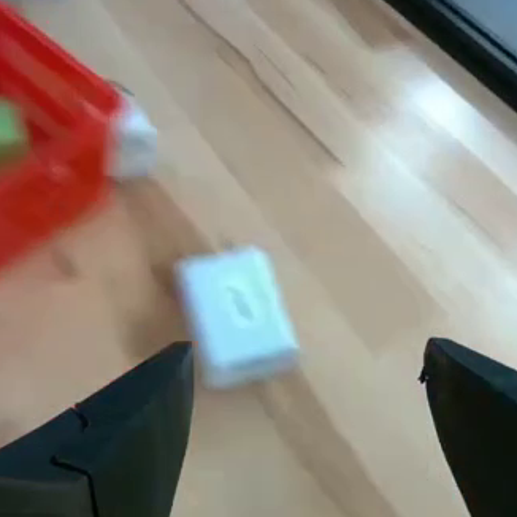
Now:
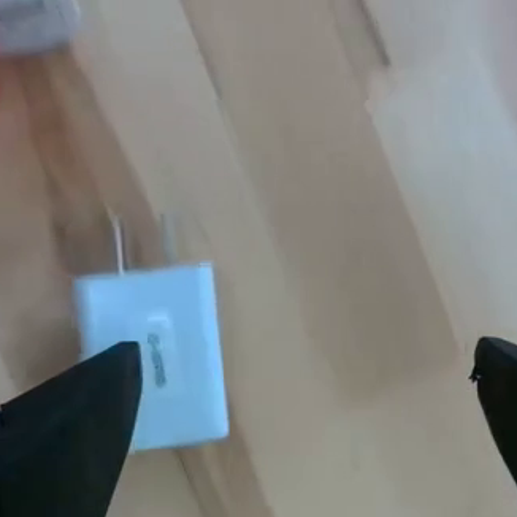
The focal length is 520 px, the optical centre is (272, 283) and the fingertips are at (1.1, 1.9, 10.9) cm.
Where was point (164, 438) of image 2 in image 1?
[254, 349]
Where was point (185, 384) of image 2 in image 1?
[262, 316]
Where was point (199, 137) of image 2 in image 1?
[237, 210]
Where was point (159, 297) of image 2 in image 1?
[234, 270]
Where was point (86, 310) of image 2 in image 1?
[187, 284]
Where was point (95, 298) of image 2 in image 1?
[192, 276]
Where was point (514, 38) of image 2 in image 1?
[411, 141]
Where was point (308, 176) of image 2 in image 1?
[310, 221]
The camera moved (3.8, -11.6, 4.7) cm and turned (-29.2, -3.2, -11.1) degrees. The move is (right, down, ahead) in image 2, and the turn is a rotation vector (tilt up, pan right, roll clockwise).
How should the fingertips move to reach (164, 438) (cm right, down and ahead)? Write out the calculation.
Same point in image 1: (254, 349)
Lens distortion: small
Without the rotation = (254, 349) rotated by (29.2, 3.2, 11.1) degrees = (297, 73)
Shift in y = 73 - 438 = -365 px
Pixels from centre = 73 - 283 = -210 px
Depth = (focal length * move down - pixels from centre * move ahead) / shift = (520 * (-11.6) - (-210) * 4.7) / (-365) = (-6032 - (-987)) / (-365) = -5045 / (-365) = 13.8 cm
Right of the camera = (x - centre x) * depth / focal length = (164 - 272) * 13.8 / 520 = -2.9 cm
Down from the camera = (y - centre y) * depth / focal length = (438 - 283) * 13.8 / 520 = 4.1 cm
From the fingertips = (right, down, depth) - fingertips = (-2.9, 4.1, 13.8) - (1.1, 1.9, 10.9) = (-4.0, 2.2, 2.9) cm
If I closed now, would that point be between the fingertips? no
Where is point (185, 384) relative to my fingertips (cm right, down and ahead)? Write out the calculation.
Same point in image 1: (262, 316)
Lens distortion: small
Without the rotation = (262, 316) rotated by (29.2, 3.2, 11.1) degrees = (313, 36)
Shift in y = 36 - 384 = -348 px
Pixels from centre = 36 - 283 = -247 px
Depth = (focal length * move down - pixels from centre * move ahead) / shift = (520 * (-11.6) - (-247) * 4.7) / (-348) = (-6032 - (-1160.9)) / (-348) = -4871.1 / (-348) = 14.0 cm
Right of the camera = (x - centre x) * depth / focal length = (185 - 272) * 14.0 / 520 = -2.3 cm
Down from the camera = (y - centre y) * depth / focal length = (384 - 283) * 14.0 / 520 = 2.7 cm
From the fingertips = (right, down, depth) - fingertips = (-2.3, 2.7, 14.0) - (1.1, 1.9, 10.9) = (-3.4, 0.8, 3.1) cm
If I closed now, would that point be between the fingertips? no
